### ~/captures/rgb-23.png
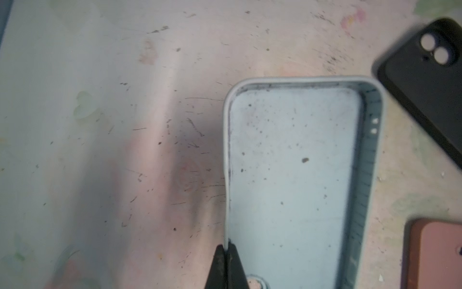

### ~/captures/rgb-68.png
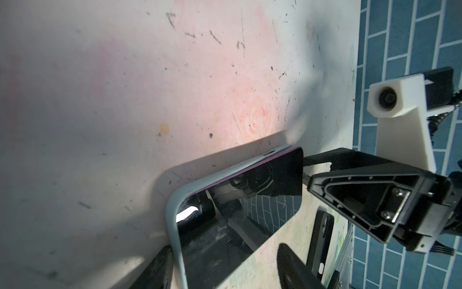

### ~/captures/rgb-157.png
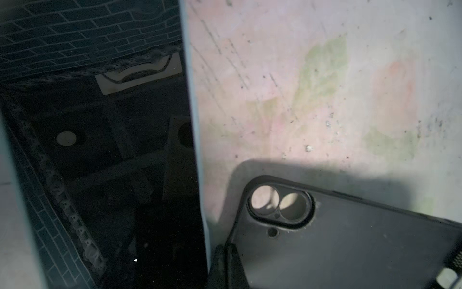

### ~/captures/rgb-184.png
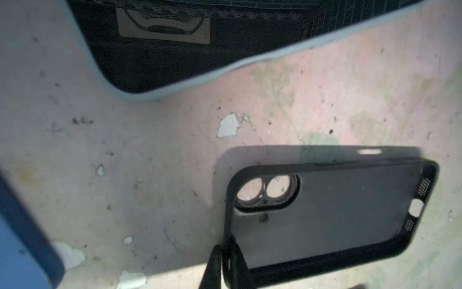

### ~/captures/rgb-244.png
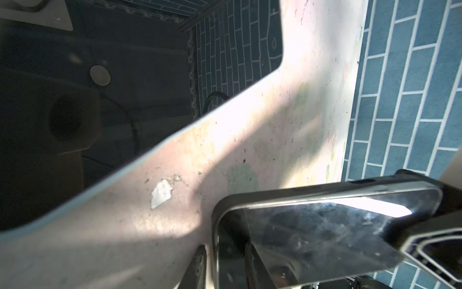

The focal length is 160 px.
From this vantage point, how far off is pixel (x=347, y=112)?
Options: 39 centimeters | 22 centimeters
39 centimeters
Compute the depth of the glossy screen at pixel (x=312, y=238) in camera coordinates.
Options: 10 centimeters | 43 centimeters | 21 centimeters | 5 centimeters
10 centimeters
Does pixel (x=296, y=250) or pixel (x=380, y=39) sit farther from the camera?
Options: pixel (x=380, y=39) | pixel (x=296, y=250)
pixel (x=380, y=39)
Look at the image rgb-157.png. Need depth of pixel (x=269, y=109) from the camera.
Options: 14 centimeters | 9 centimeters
9 centimeters
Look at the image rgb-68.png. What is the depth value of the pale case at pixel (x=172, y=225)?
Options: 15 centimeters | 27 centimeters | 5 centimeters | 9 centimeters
9 centimeters
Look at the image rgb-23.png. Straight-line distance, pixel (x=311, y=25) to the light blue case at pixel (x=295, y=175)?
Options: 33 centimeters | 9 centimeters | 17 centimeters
17 centimeters
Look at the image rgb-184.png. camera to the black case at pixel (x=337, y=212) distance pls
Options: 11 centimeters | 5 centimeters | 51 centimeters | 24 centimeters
11 centimeters
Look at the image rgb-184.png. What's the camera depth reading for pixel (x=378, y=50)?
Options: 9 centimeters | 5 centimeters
9 centimeters
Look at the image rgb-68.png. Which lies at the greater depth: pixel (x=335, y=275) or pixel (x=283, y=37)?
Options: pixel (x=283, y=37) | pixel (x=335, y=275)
pixel (x=335, y=275)
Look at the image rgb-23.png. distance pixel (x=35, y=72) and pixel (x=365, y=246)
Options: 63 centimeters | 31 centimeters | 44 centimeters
44 centimeters
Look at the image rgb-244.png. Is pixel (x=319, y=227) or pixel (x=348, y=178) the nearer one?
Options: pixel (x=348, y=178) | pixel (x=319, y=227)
pixel (x=319, y=227)
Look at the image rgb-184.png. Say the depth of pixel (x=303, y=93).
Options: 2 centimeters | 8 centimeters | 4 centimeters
8 centimeters
